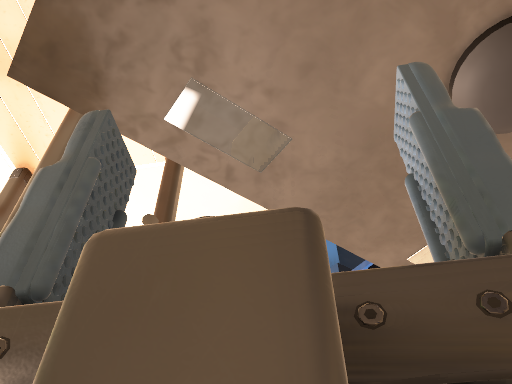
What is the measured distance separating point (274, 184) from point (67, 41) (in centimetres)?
27.0

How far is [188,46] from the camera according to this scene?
43.0cm

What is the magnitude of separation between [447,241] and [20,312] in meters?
0.094

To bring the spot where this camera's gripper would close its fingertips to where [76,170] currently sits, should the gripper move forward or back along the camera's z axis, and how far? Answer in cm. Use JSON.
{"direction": "back", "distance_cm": 2.9}

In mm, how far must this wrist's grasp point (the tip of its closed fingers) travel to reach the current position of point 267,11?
288

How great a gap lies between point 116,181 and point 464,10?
0.387 m

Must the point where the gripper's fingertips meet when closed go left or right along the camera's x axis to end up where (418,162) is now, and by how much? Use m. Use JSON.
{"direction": "right", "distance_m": 0.047}

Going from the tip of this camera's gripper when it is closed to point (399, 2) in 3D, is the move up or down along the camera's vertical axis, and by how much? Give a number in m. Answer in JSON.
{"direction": "up", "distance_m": 0.146}

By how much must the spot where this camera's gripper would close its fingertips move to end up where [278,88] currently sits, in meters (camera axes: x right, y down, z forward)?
(0.023, -0.082, 0.304)

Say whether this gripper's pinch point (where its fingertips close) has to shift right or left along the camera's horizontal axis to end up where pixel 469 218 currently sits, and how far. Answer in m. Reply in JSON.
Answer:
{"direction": "right", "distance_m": 0.044}

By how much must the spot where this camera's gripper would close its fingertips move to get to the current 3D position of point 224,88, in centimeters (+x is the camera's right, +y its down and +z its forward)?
(-3.2, -8.2, 30.4)

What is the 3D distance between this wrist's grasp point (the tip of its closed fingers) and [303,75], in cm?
31.3

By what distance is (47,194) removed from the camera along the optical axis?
0.120 meters

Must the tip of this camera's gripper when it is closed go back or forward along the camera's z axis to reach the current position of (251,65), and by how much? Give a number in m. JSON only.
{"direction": "forward", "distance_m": 0.287}

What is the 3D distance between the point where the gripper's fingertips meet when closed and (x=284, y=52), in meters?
0.301

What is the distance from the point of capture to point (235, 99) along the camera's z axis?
1.538ft

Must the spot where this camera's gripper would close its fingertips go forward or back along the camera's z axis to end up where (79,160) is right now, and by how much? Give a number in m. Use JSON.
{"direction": "back", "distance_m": 0.025}

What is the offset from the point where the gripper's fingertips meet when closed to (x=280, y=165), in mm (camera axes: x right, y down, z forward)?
(29, -7, 372)

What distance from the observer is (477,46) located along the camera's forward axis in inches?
16.62

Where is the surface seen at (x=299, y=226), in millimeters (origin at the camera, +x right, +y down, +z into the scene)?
(5, 4, 54)
